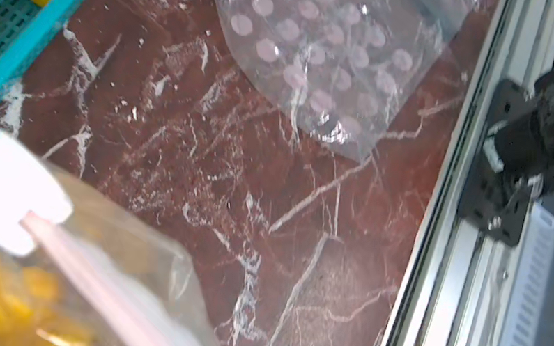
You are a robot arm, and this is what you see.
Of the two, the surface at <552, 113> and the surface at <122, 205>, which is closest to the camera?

The surface at <122, 205>, it seems.

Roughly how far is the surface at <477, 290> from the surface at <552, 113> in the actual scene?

That's roughly 181 millimetres.

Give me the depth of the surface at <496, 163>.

The surface at <496, 163> sits about 568 millimetres away.

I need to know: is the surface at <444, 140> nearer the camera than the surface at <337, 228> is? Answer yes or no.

no

